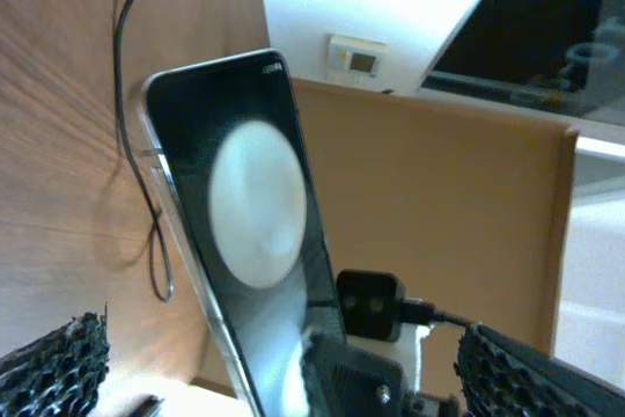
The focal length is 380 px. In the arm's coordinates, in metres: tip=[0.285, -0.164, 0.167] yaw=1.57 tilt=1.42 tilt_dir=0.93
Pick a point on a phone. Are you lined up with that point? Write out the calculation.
Phone: pixel (221, 121)
Where the gripper would land if lowered vertically: left of the image
Gap right in the image ≈ 0.056 m
Gap up in the image ≈ 0.013 m
Image right, in the arm's axes = (cos(yaw), sin(yaw)) = (cos(1.57), sin(1.57)) = (0.001, 1.000)
Image up, in the arm's axes = (-sin(yaw), cos(yaw)) = (-1.000, 0.001)
Move = gap right * image right + gap up * image up = 0.056 * (0.001, 1.000) + 0.013 * (-1.000, 0.001) = (-0.013, 0.056) m
Goal = tip + move = (0.285, -0.164) + (-0.013, 0.056) = (0.272, -0.108) m
Distance to move = sqrt((-0.013)^2 + 0.056^2) = 0.057 m
Lined up (within 0.02 m)? 0.057 >= 0.02, so no
